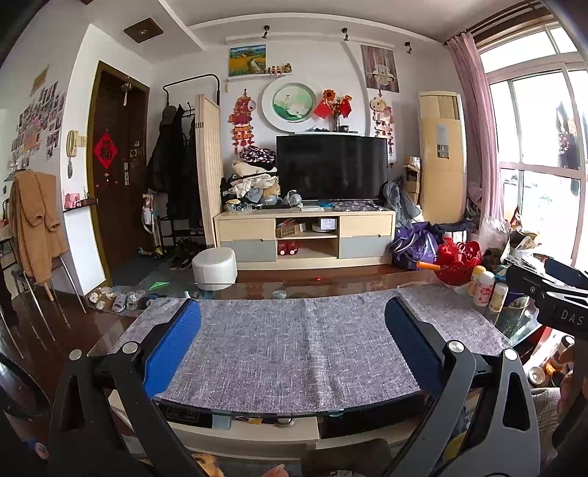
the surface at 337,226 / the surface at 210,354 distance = 1.5 m
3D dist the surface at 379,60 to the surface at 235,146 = 1.9 m
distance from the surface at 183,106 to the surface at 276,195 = 1.4 m
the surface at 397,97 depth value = 1.9 m
